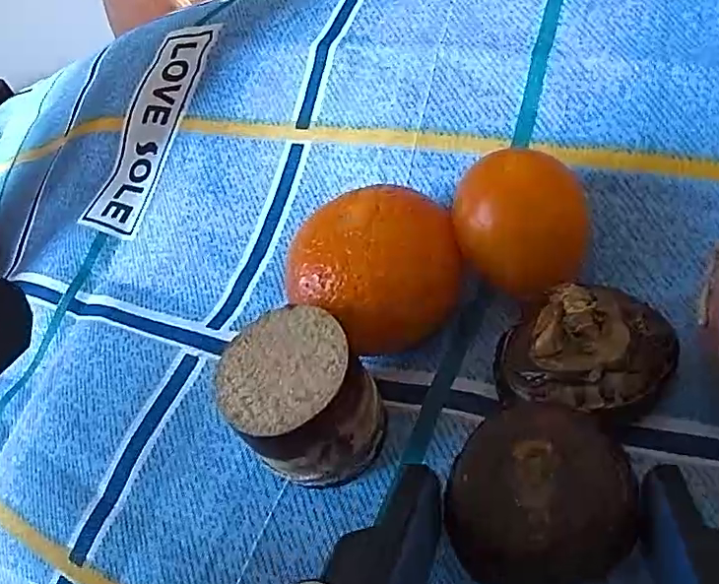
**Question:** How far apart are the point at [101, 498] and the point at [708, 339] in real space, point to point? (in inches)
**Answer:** about 6.4 inches

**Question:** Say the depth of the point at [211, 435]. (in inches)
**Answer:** about 6.4 inches

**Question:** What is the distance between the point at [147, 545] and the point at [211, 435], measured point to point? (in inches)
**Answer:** about 1.4 inches

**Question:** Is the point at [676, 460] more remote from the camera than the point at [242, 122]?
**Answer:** nope

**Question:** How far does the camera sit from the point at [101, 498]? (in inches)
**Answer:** about 6.2 inches

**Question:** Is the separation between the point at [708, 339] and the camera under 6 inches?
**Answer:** yep

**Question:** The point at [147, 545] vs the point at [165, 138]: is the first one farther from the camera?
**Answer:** nope

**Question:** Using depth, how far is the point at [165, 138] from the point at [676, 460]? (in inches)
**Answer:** about 8.6 inches

